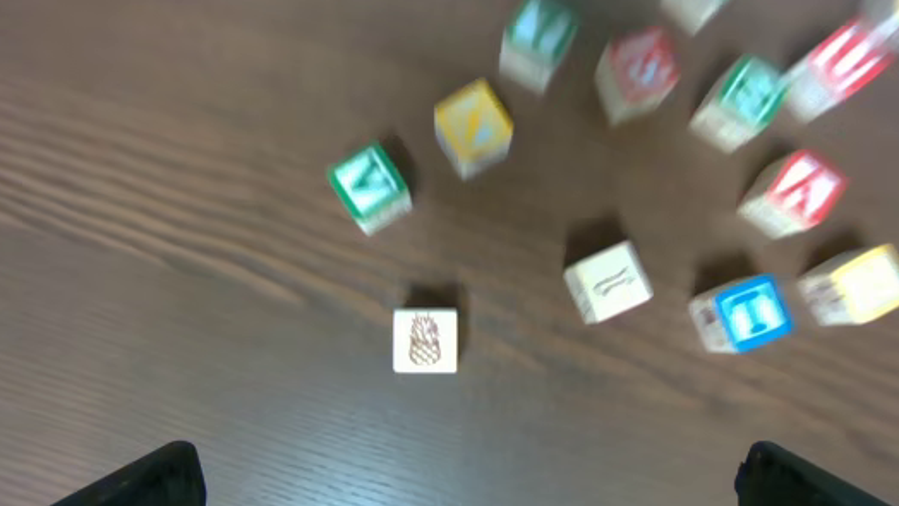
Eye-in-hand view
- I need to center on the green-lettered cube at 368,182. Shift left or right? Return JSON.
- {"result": "left"}
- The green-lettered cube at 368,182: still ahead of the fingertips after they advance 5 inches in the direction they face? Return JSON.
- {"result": true}
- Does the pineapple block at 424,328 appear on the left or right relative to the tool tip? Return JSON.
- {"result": "left"}
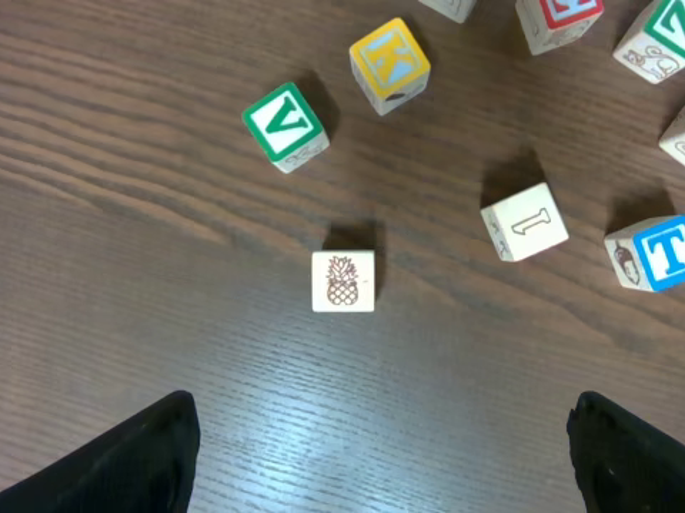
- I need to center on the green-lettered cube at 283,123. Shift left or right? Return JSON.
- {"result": "left"}
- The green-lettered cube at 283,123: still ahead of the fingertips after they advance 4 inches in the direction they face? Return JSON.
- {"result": true}
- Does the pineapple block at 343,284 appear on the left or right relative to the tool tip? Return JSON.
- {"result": "left"}
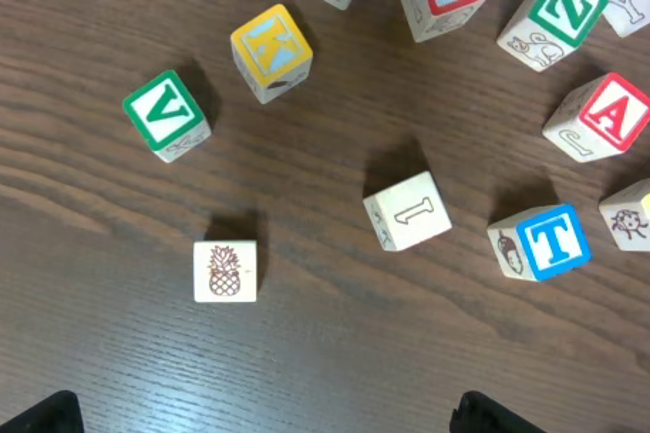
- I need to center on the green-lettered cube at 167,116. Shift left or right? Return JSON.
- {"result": "left"}
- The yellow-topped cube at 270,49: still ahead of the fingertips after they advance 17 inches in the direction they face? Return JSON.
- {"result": false}
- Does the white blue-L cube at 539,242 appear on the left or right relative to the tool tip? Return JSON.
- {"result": "right"}
